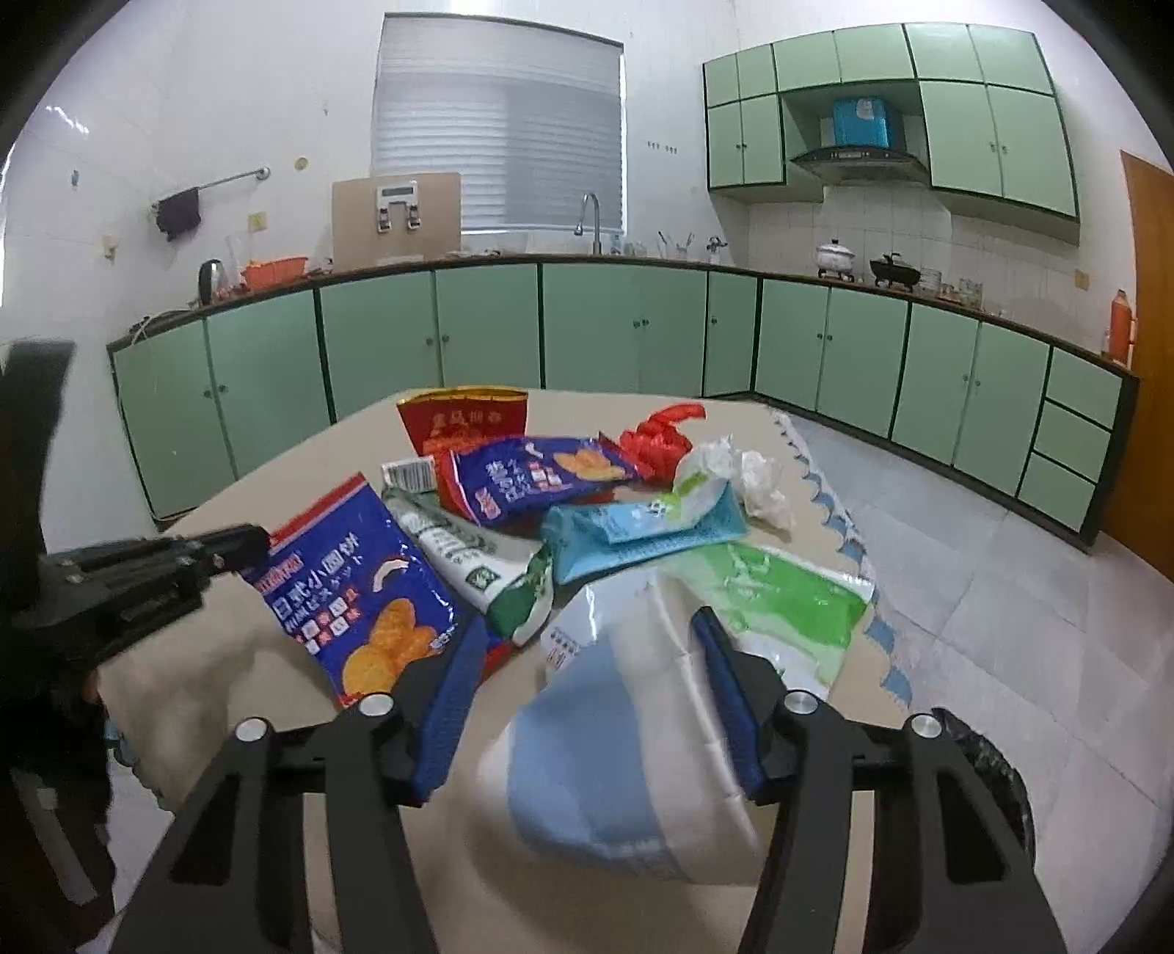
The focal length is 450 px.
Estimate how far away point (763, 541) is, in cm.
27.7
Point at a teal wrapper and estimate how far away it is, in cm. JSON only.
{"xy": [639, 529], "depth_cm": 24.6}
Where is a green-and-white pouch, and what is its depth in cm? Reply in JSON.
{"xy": [771, 602], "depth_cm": 19.9}
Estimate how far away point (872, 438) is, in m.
1.92
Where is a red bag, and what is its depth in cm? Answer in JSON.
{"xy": [463, 423], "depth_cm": 31.8}
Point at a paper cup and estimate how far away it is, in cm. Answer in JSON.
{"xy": [624, 749], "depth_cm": 9.9}
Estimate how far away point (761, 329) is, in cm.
233.5
